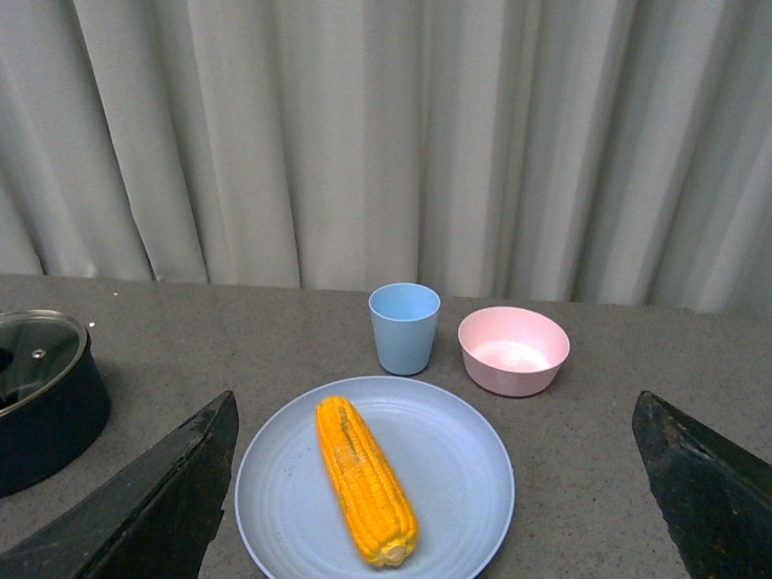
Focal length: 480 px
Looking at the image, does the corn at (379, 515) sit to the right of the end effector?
No
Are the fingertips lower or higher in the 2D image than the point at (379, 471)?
In the 2D image, the fingertips appear higher than the point at (379, 471).
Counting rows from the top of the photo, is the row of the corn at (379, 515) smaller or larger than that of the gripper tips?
The row number is larger for the corn at (379, 515).
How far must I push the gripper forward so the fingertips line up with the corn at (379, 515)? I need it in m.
I'd say 0.135 m.
